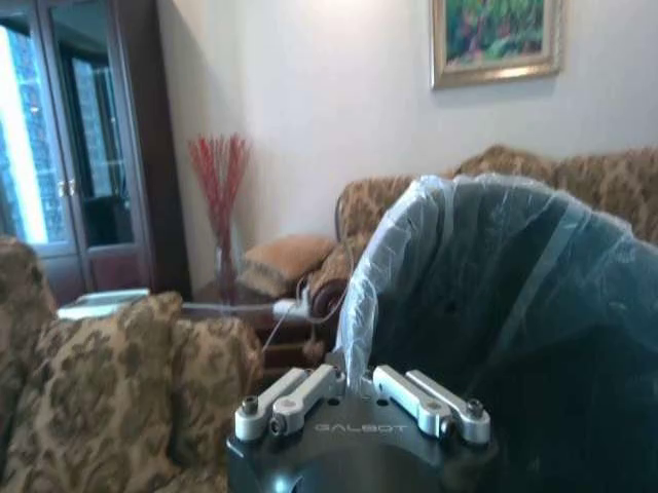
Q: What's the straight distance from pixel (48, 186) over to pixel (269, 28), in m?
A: about 1.53 m
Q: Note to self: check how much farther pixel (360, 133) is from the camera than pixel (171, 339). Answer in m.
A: about 1.25 m
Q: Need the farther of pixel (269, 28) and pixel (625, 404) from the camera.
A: pixel (269, 28)
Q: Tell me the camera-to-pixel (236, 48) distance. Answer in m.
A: about 2.20 m
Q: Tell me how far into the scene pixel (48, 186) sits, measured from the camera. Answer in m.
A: about 1.98 m
